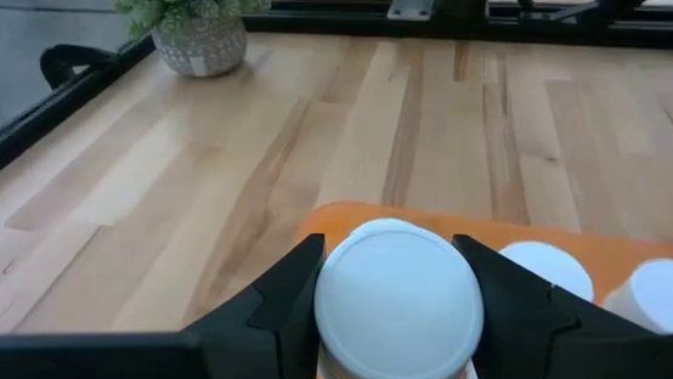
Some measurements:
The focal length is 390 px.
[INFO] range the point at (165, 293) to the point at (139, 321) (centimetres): 2.2
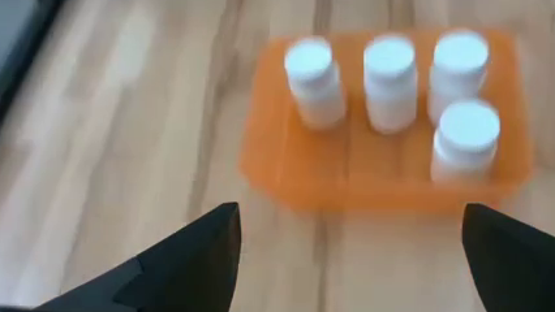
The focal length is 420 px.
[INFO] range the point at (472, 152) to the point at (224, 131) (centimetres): 23.8
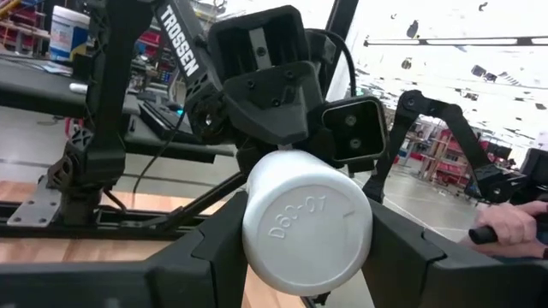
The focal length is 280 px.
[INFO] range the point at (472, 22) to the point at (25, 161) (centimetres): 506.4
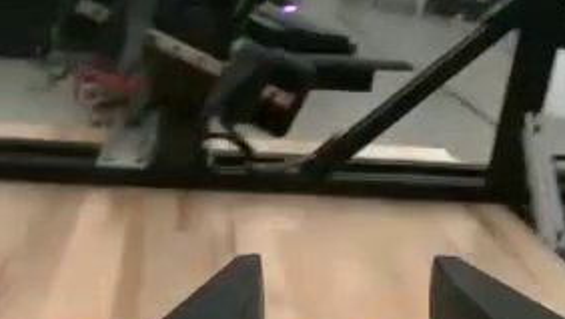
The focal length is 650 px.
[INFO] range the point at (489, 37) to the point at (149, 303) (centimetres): 46.7
